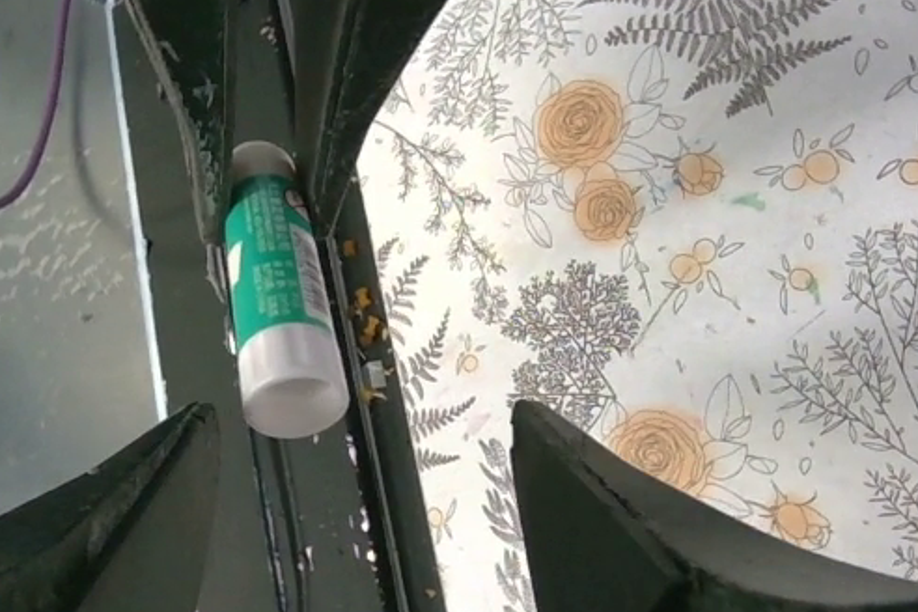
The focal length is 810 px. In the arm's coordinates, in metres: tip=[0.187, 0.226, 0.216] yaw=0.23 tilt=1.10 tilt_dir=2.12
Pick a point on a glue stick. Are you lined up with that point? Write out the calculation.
Glue stick: pixel (292, 366)
Spot straight below the gripper: (648, 423)
Error right in the picture ≈ -0.006 m
Error up in the picture ≈ 0.009 m
Picture right, in the arm's axes = (cos(yaw), sin(yaw)) = (cos(0.23), sin(0.23)) = (0.974, 0.228)
Picture up, in the arm's axes = (-sin(yaw), cos(yaw)) = (-0.228, 0.974)
Move = error right × picture right + error up × picture up = -0.006 × (0.974, 0.228) + 0.009 × (-0.228, 0.974) = (-0.008, 0.007) m
Target = tip + move = (0.187, 0.226) + (-0.008, 0.007) = (0.179, 0.233) m
Distance to move = √((-0.008)² + 0.007²) = 0.011 m
Lined up (within 0.02 m)? 0.011 < 0.02, so yes
